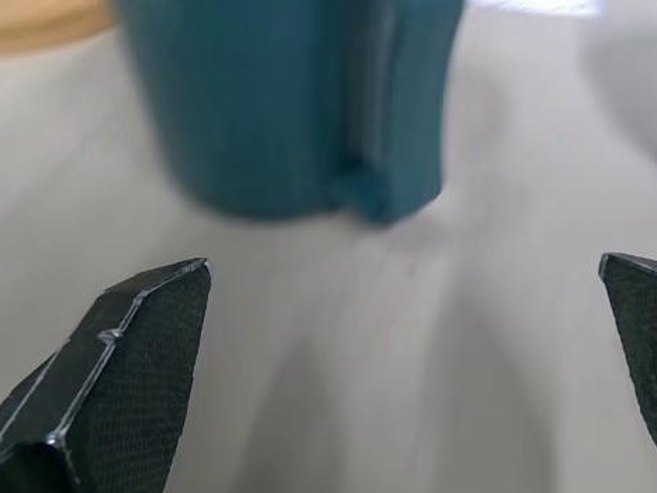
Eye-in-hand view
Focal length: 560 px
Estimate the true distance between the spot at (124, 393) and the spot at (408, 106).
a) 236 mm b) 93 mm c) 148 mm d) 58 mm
b)
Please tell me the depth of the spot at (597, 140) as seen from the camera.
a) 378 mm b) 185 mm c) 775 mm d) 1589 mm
b)
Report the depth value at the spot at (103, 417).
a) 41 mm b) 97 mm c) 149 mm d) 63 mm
d)
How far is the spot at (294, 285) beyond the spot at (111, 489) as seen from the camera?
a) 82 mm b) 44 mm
a)
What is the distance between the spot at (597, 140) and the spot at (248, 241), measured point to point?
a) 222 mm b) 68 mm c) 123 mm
c)
